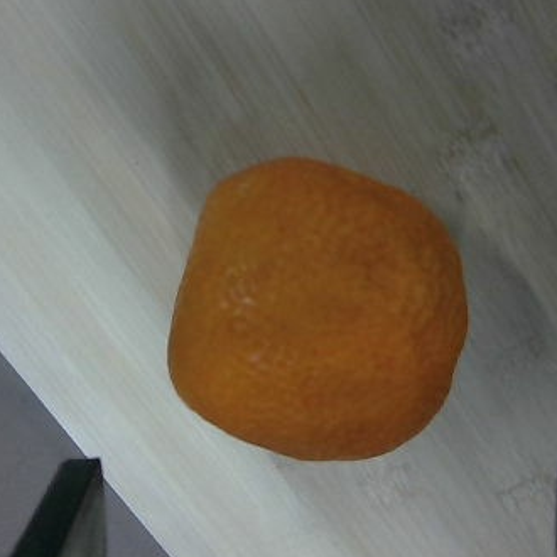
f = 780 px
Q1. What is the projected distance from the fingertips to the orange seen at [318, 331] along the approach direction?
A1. roughly 1.4cm

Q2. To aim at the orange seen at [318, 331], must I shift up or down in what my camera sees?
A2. up

